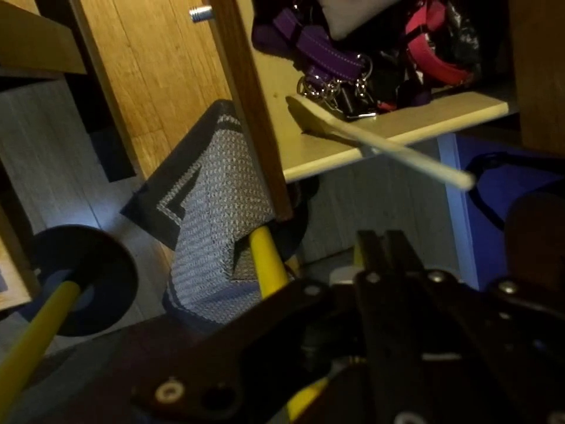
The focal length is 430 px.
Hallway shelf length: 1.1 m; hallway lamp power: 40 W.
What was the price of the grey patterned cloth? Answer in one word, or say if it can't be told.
Unknown
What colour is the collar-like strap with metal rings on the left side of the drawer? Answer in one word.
Purple
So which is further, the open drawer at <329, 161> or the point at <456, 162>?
point at <456, 162>
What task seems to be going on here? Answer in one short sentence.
A robot or hand-held gripper seems to be reaching towards a wooden spoon resting on an open drawer.
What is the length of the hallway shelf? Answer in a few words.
1.1 m
